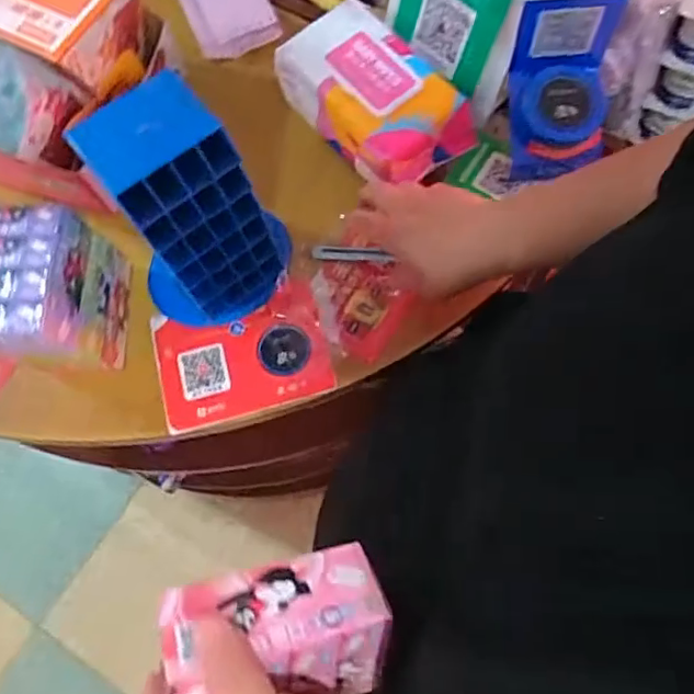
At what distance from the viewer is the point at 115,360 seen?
1.934ft

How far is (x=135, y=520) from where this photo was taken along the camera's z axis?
1.409 metres

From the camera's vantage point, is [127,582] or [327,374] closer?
[327,374]

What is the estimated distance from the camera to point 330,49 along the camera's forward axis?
1.979ft

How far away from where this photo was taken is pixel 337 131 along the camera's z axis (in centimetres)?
60.6

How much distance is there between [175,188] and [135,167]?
0.029 m

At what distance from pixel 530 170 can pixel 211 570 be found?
1.181 m

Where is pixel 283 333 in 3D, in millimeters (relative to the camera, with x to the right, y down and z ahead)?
(-60, -14, 606)

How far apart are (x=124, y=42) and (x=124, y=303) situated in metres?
0.257

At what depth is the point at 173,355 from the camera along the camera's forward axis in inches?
24.06

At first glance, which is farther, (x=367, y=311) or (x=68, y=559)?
(x=68, y=559)

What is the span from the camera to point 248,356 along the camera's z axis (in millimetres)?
606

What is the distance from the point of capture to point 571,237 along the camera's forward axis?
1.554ft

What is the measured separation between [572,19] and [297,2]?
34.9cm

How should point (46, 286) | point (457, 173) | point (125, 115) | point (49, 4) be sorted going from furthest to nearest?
point (457, 173) > point (49, 4) > point (46, 286) > point (125, 115)

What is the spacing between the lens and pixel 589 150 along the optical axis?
59.1 centimetres

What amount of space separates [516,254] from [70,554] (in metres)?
1.336

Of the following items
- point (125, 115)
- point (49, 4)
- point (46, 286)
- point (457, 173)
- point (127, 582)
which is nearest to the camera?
point (125, 115)

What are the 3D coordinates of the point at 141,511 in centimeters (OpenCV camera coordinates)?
(-44.4, 35.5, 142.0)

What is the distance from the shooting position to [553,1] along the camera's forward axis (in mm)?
513

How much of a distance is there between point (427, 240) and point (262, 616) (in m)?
0.309

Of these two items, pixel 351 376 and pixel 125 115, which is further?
pixel 351 376

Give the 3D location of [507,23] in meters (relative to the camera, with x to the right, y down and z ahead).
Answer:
(0.147, -0.297, 0.551)
